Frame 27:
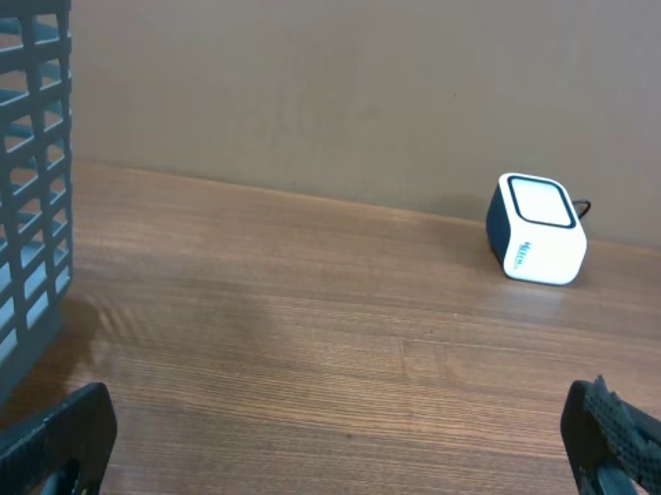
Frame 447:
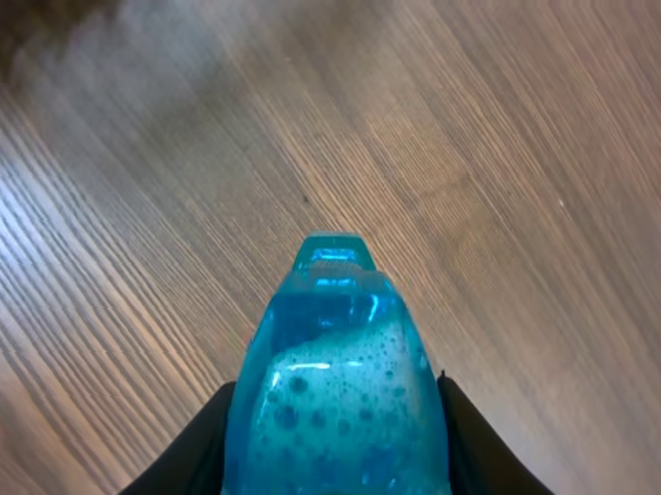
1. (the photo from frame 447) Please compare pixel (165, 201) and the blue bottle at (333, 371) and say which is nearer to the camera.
the blue bottle at (333, 371)
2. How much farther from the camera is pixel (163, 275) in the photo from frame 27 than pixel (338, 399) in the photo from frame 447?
347 mm
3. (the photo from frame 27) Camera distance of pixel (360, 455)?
285 mm
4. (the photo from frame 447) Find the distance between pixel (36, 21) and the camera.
276 mm
